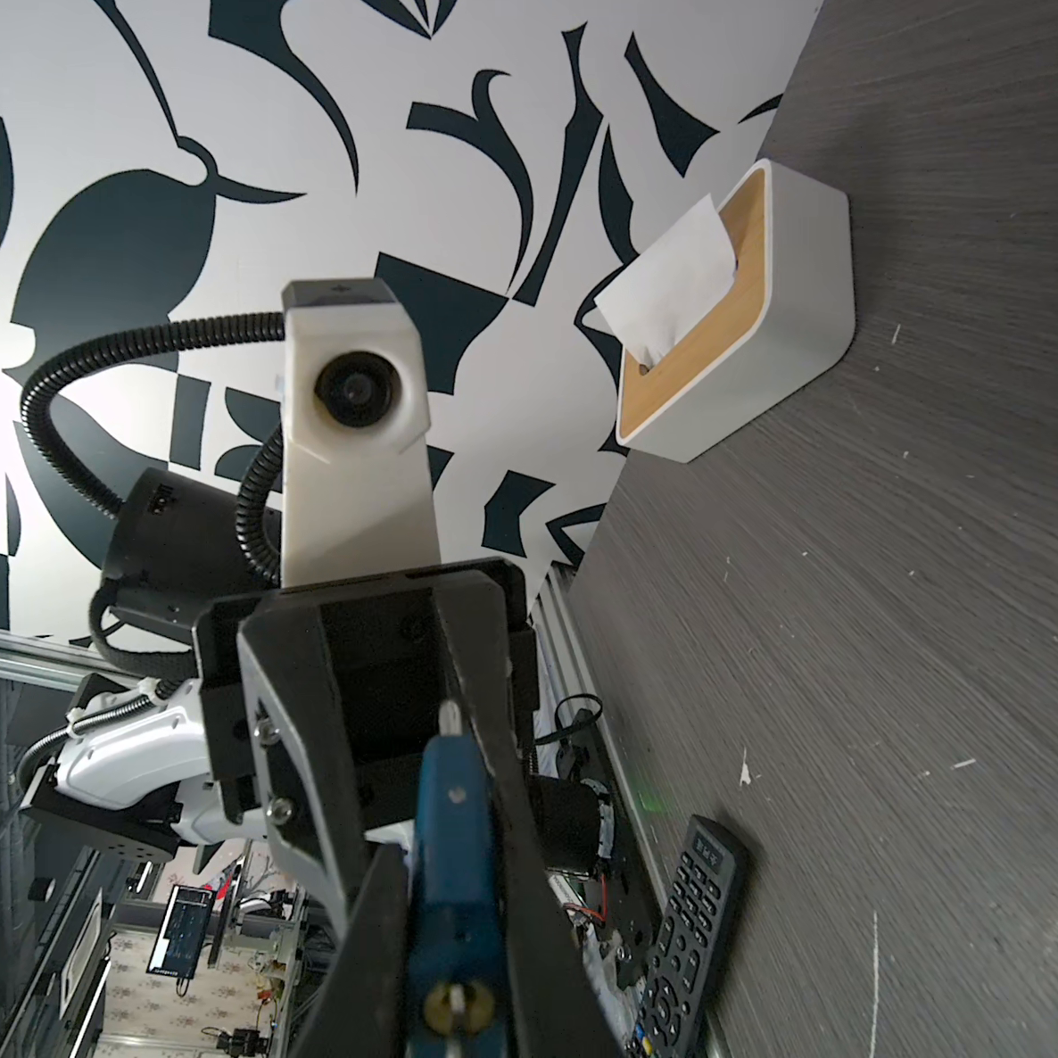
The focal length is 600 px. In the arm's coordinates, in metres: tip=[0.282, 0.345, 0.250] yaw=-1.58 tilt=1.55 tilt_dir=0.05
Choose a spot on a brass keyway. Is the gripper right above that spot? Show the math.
Brass keyway: at (453, 1006)
Going straight down, the gripper lands: right of the picture
Gap right in the picture ≈ 0.012 m, after correcting for the viewing angle (in raw pixels, the point is left of the landing spot)
Gap up in the picture ≈ -0.023 m
Picture right, in the arm's axes = (cos(yaw), sin(yaw)) = (cos(-1.58), sin(-1.58)) = (-0.009, -1.000)
Picture up, in the arm's axes = (-sin(yaw), cos(yaw)) = (1.000, -0.009)
Move = gap right * picture right + gap up * picture up = 0.012 * (-0.009, -1.000) + (-0.023) * (1.000, -0.009) = (-0.023, -0.012) m
New position = tip + move = (0.282, 0.345) + (-0.023, -0.012) = (0.259, 0.333) m
Length of the move = sqrt((-0.023)^2 + (-0.012)^2) = 0.026 m
Lined up (within 0.02 m)? 0.026 >= 0.02, so no
